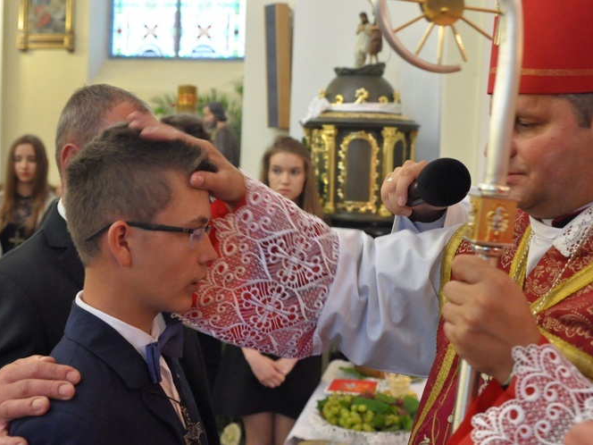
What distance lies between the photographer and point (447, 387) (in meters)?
1.84

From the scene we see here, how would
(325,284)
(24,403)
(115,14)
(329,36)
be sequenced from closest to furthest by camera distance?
(24,403), (325,284), (329,36), (115,14)

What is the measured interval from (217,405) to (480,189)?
138 inches

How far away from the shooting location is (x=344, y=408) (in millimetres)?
3607

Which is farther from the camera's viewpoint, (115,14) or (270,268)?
(115,14)

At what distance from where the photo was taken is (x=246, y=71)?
386 inches

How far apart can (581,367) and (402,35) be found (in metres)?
6.75

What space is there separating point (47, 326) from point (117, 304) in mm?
530

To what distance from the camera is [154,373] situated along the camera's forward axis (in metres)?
1.76

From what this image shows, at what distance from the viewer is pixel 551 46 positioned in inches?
66.2

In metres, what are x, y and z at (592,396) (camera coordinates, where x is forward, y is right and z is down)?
(1.33, 0.48, 0.28)

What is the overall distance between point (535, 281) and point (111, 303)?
93 centimetres

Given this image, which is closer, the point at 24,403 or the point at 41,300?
the point at 24,403

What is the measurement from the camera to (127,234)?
1.72m

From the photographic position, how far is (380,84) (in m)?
7.47

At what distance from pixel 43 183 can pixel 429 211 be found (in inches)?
179

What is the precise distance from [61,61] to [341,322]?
41.4ft

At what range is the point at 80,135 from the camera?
7.81 ft

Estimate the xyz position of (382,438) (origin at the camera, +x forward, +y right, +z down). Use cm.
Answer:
(340, 36, 90)

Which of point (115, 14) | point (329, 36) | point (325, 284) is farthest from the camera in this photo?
point (115, 14)

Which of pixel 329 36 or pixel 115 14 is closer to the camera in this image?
pixel 329 36

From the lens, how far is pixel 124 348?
173 centimetres

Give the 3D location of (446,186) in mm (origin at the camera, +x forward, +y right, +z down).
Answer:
(1481, 274, -66)
